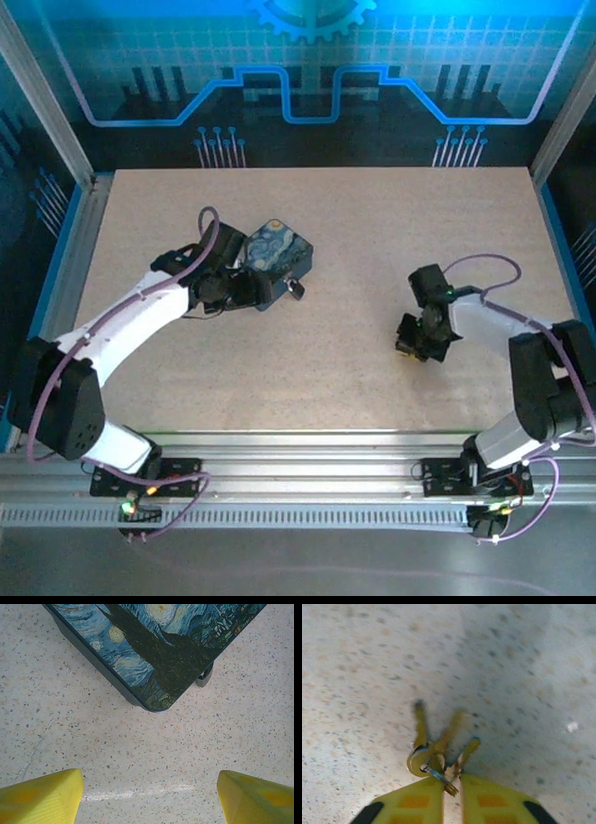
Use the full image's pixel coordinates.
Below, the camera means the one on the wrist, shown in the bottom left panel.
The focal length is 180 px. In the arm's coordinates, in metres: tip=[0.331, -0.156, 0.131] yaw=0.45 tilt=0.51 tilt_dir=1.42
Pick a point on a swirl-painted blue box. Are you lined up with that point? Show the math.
Swirl-painted blue box: pixel (151, 645)
Spot straight below the gripper: (119, 737)
Gap right in the image ≈ 0.015 m
Gap up in the image ≈ 0.083 m
Image right, in the arm's axes = (cos(yaw), sin(yaw)) = (cos(0.45), sin(0.45)) = (0.900, 0.435)
Image up, in the arm's axes = (-sin(yaw), cos(yaw)) = (-0.435, 0.900)
Move = gap right × image right + gap up × image up = 0.015 × (0.900, 0.435) + 0.083 × (-0.435, 0.900) = (-0.023, 0.081) m
Target = tip + move = (0.331, -0.156) + (-0.023, 0.081) = (0.308, -0.075) m
Length of the move = √((-0.023)² + 0.081²) = 0.084 m
Lined up (within 0.02 m)? 0.084 ≥ 0.02, so no
